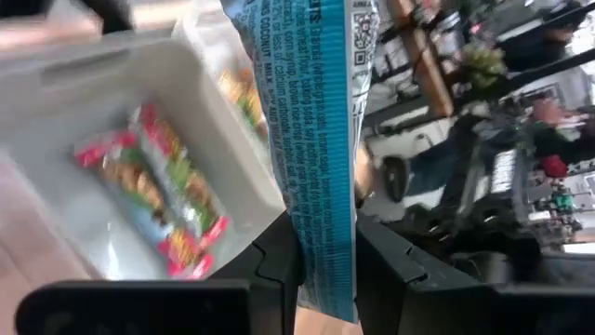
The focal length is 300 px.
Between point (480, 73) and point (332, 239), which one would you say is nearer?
point (332, 239)

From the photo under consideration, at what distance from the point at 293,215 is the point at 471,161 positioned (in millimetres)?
472

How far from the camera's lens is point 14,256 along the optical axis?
7.40 inches

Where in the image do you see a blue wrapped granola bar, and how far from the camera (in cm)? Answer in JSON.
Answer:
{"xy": [320, 111], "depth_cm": 6.9}

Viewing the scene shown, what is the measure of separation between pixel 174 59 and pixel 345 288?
0.714 feet

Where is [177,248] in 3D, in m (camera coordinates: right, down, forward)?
(-0.096, 0.062, 0.235)

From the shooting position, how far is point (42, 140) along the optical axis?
0.21m

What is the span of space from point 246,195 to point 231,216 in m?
0.03

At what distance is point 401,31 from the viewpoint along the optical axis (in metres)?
1.25

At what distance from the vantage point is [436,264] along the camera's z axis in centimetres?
6.6

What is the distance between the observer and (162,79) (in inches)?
9.61

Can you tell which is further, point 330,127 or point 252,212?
point 252,212

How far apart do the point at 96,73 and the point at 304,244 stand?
0.20 metres

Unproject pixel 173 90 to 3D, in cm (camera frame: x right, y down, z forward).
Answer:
(-10.7, -6.7, 25.4)

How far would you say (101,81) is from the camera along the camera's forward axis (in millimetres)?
211

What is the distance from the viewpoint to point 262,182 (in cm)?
26.5

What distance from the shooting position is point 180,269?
23.6cm
